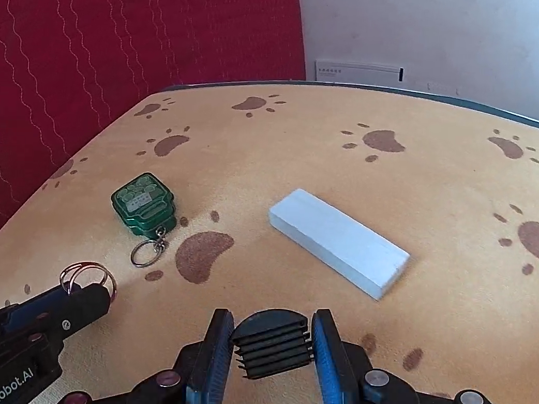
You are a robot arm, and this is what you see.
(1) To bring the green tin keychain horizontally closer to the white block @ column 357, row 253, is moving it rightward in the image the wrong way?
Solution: no
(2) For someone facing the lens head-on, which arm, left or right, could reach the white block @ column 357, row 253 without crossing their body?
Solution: left
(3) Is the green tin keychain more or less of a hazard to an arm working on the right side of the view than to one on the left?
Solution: less
